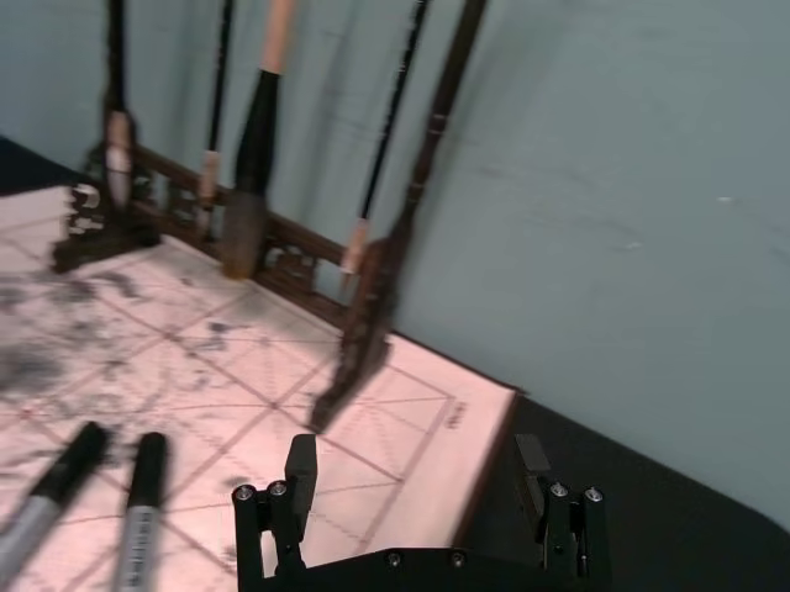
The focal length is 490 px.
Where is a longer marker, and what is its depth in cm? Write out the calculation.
Position in the image: (51, 496)
Edges: (30, 493), (60, 515)
Span in the image = √((60 − 30)² + (515 − 493)²) = 37 px
Actual span ≈ 1.7 cm
Depth = focal length × actual span / span in the image = 490 × 1.7 / 37 = 22.5 cm
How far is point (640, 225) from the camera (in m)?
0.348
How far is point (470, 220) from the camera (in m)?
0.396
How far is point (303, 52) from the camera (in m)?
0.399
